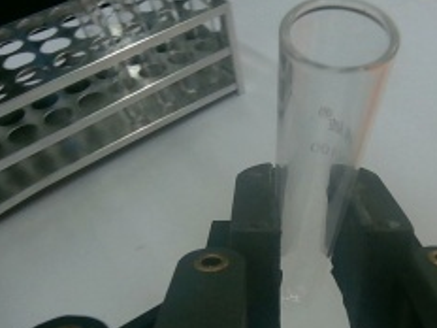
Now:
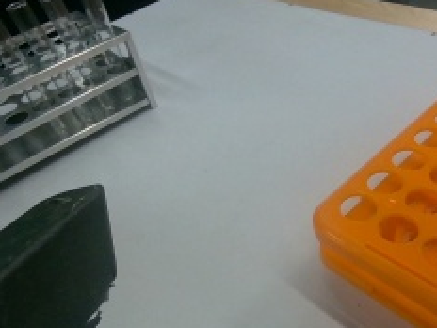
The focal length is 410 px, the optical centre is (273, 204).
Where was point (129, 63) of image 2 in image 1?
[221, 40]
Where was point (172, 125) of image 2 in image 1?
[265, 119]
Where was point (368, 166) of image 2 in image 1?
out of view
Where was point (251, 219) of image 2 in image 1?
hidden
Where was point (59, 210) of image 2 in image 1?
on the gripper
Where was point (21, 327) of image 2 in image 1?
on the gripper
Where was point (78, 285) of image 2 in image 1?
on the gripper
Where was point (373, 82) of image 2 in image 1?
out of view
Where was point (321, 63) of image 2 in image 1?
out of view
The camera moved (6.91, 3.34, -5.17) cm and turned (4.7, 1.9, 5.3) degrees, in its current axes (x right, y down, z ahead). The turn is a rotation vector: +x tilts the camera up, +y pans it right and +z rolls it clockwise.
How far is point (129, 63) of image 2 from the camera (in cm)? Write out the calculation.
Match in image 1: (221, 40)
Lens distortion: small
With the camera's turn undone = (221, 40) rotated by (-4.7, -1.9, -5.3) degrees = (196, 83)
Parallax in x = 196 - 129 = 67 px
Pixels from centre = 196 - 273 = -77 px
Depth = (focal length · move right - pixels from centre · move ahead) / parallax = (410 · 6.91 - (-77) · (-5.17)) / 67 = (2833.1 - 398.09) / 67 = 2435.01 / 67 = 36.3 cm
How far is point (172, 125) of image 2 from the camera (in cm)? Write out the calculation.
Match in image 1: (265, 119)
Lens distortion: small
With the camera's turn undone = (265, 119) rotated by (-4.7, -1.9, -5.3) degrees = (245, 155)
Parallax in x = 245 - 172 = 73 px
Pixels from centre = 245 - 273 = -28 px
Depth = (focal length · move right - pixels from centre · move ahead) / parallax = (410 · 6.91 - (-28) · (-5.17)) / 73 = (2833.1 - 144.76) / 73 = 2688.34 / 73 = 36.8 cm
